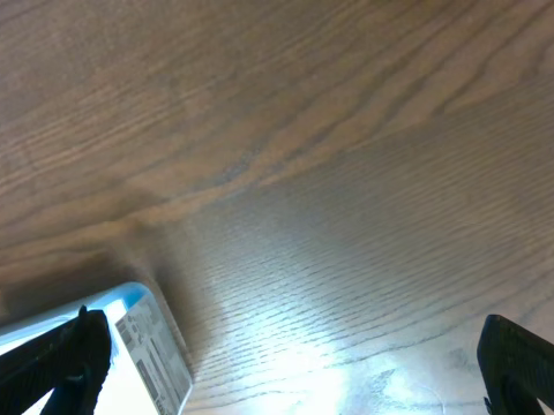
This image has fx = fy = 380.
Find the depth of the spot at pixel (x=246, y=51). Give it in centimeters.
28.1 cm

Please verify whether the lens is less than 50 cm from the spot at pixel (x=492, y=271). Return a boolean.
true

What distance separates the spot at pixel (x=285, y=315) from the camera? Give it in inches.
12.3 in

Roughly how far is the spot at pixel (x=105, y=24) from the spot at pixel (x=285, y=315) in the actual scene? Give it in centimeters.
27.1 cm

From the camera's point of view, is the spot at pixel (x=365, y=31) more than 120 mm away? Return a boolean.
true

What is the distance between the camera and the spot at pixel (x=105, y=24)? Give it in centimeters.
29.2 cm

